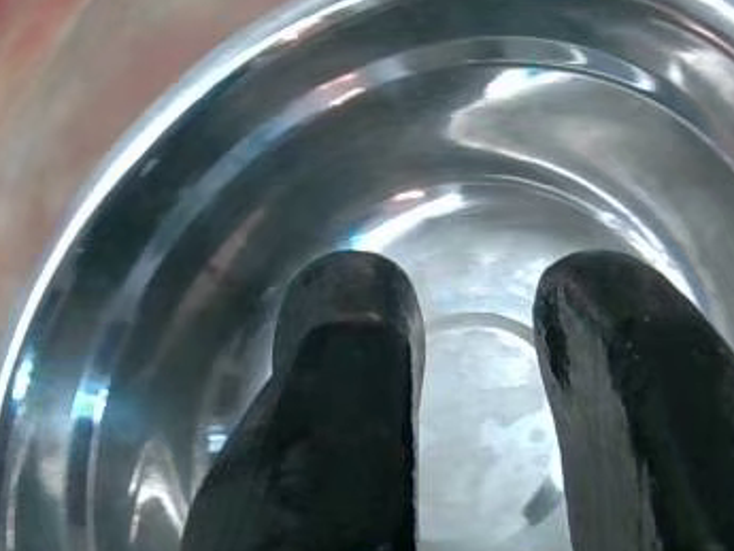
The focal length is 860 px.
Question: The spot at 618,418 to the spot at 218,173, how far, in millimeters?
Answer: around 121 mm

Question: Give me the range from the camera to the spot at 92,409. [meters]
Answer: around 0.164 m

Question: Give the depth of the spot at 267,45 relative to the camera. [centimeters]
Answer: around 16.7 cm

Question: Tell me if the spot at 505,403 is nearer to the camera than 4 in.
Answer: no

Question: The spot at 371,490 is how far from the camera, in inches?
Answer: around 2.5 in

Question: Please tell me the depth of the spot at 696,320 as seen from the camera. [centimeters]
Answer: around 8.0 cm

